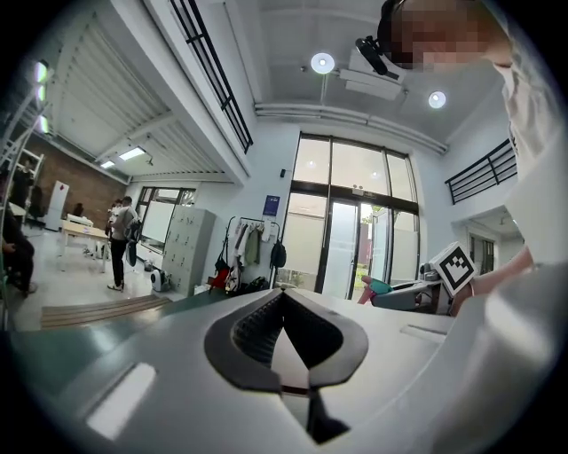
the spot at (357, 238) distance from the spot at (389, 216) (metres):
1.02
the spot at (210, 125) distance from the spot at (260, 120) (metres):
2.54
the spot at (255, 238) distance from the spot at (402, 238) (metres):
3.34
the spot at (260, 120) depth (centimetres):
334
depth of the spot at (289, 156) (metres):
3.01
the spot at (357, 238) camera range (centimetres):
273
